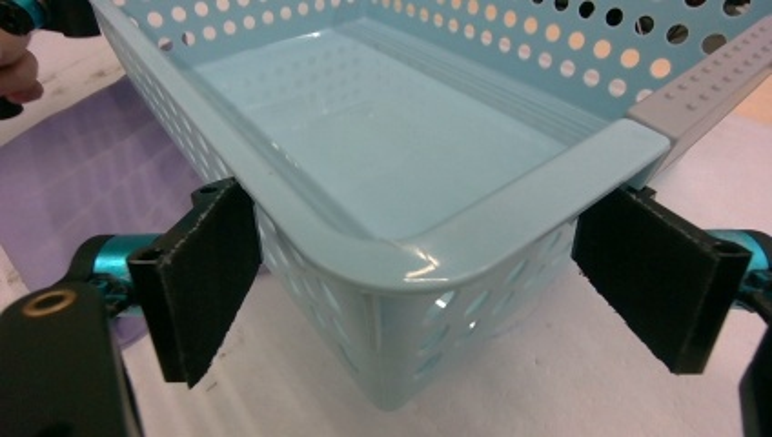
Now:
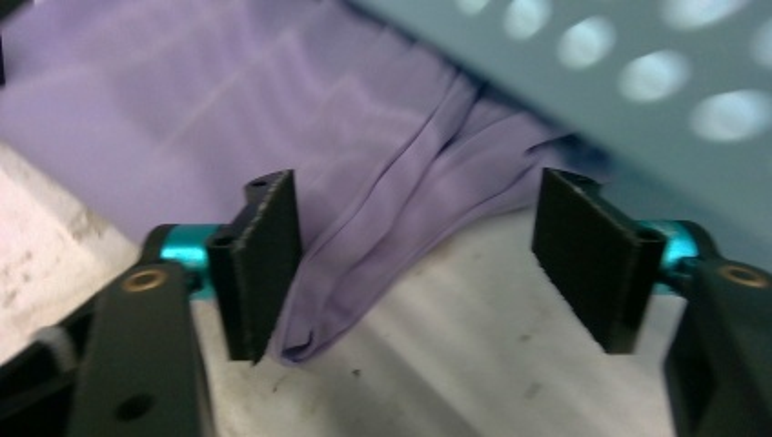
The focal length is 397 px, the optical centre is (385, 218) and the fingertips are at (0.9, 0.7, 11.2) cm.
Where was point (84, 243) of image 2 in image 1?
[12, 285]
